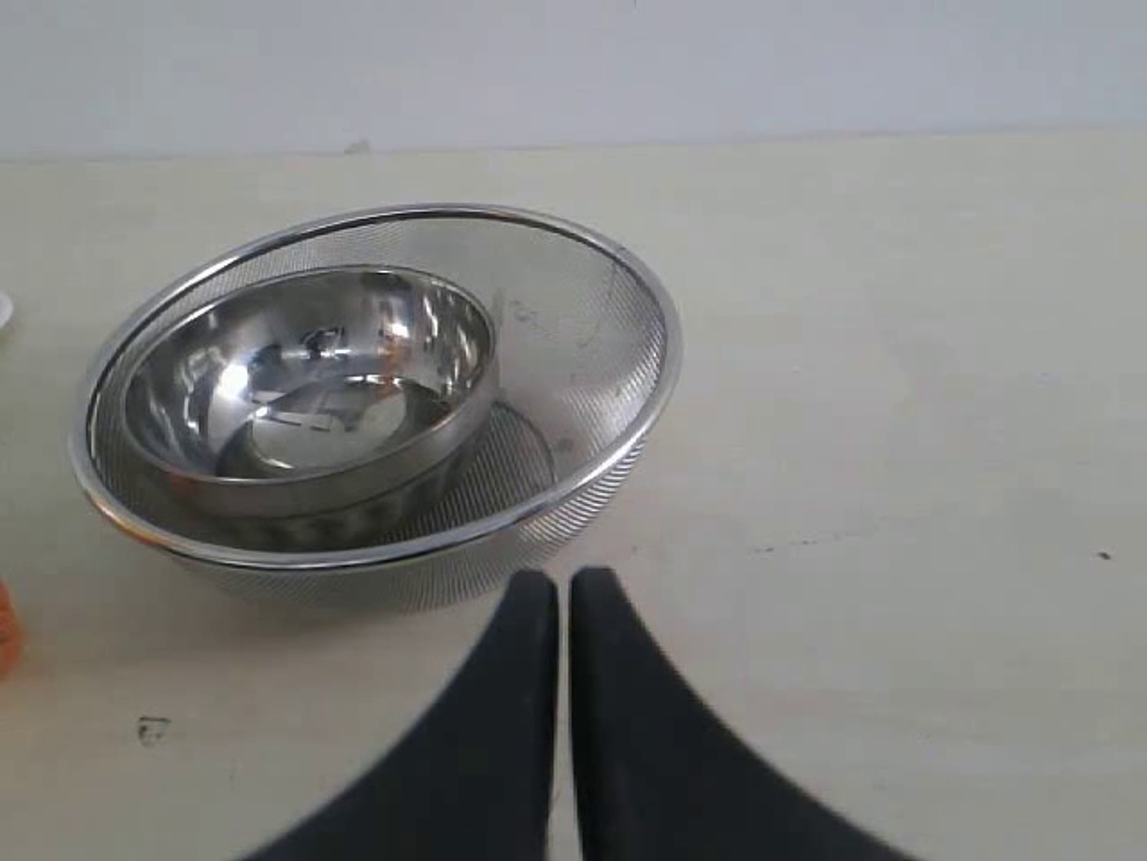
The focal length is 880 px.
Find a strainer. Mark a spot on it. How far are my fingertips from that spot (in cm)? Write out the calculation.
Where the fingertips would meet: at (569, 630), depth ≈ 12.0 cm
Strainer: at (583, 314), depth ≈ 35.8 cm
Ahead = object depth - fingertip depth = 35.8 - 12.0 = 23.8 cm
Right of the fingertips ≈ 0.5 cm
Down from the fingertips ≈ -6.5 cm
Distance = sqrt(ahead^2 + right^2 + down^2) = sqrt(23.8^2 + 0.5^2 + (-6.5)^2) = 24.7 cm
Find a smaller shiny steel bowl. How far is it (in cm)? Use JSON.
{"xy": [312, 393], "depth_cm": 33.3}
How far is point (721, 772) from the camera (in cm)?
7.1
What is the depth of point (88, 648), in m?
0.289
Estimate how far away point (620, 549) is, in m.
0.307
